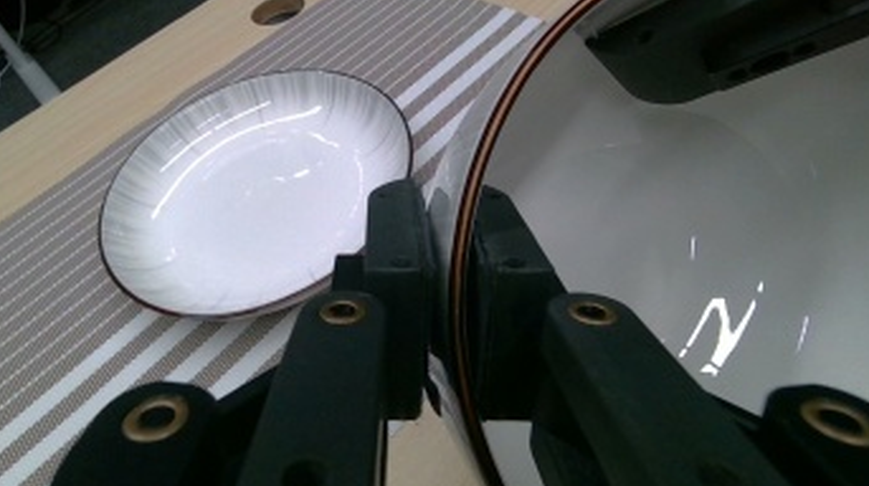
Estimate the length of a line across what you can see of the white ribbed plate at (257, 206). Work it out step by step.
Actual size ≈ 17.9 cm
Edge pixels: (134, 297), (373, 86)
Size in pixels = sqrt((373 - 134)^2 + (297 - 86)^2) = 319 px
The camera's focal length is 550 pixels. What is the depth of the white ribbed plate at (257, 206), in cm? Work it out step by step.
Depth = focal length * actual size / size in pixels = 550 * 17.9 / 319 = 30.9 cm
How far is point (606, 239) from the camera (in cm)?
14.7
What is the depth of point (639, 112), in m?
0.136
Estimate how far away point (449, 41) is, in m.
0.407
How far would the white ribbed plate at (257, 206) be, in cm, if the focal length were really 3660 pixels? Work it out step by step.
Depth = focal length * actual size / size in pixels = 3660 * 17.9 / 319 = 205.4 cm
